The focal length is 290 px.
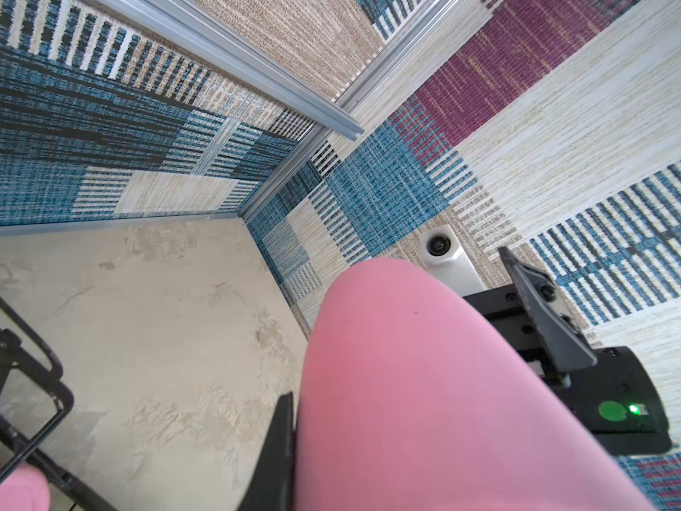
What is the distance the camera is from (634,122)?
48.2cm

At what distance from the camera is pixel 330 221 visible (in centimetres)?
71.2

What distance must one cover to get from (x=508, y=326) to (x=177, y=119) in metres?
0.488

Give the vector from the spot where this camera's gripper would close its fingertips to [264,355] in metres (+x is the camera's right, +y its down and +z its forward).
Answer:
(-0.151, 0.150, 0.503)

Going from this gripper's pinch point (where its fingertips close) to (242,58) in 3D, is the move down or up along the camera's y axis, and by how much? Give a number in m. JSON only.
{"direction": "up", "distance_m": 0.254}

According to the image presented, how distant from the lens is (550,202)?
535 mm

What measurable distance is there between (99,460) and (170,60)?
0.478 meters

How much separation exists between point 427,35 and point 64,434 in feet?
2.670

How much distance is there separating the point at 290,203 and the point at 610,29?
2.040 feet

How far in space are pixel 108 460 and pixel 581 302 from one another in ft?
2.404

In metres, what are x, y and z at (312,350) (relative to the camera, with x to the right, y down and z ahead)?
(-0.010, 0.029, 0.096)

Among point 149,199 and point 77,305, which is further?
point 149,199

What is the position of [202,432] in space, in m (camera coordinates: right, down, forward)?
(-0.218, 0.260, 0.429)

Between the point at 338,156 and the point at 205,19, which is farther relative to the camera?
the point at 338,156

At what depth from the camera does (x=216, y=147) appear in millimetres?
519

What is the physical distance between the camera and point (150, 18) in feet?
0.704

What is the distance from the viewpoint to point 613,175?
0.499 metres

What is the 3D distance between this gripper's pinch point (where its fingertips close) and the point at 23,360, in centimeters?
18.0

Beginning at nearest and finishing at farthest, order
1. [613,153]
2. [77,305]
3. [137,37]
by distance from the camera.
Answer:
[137,37] → [77,305] → [613,153]

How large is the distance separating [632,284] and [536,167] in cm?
21.4

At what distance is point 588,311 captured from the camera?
1.771 feet

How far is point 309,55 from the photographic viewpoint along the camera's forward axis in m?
0.467

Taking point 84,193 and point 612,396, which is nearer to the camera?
point 612,396

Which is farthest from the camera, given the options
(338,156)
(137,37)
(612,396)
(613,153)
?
(338,156)

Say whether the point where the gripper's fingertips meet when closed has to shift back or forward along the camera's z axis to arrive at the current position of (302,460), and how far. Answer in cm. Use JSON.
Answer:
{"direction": "back", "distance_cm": 2.7}

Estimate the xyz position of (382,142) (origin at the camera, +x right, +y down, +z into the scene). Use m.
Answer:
(0.085, -0.230, 0.631)

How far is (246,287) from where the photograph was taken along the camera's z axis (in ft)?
2.144
